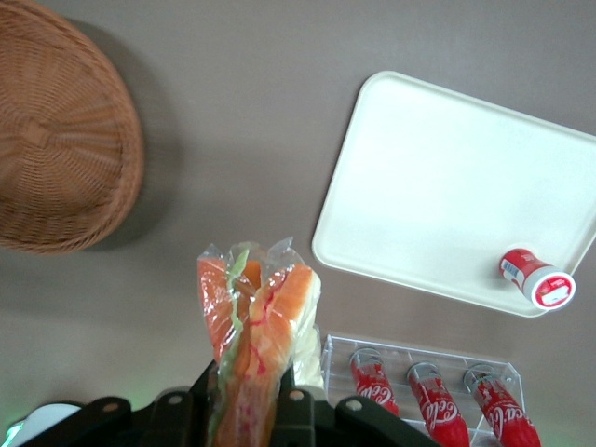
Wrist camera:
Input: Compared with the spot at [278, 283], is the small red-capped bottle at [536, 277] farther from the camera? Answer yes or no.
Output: yes
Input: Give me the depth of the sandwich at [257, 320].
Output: Depth: 14.6 centimeters.
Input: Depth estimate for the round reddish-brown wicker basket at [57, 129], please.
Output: Approximately 44.5 centimeters.
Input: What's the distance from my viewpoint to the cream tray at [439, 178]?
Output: Around 48.0 centimeters.
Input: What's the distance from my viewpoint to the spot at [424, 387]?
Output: 55.1 centimeters.
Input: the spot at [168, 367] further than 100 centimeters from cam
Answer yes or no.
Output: no
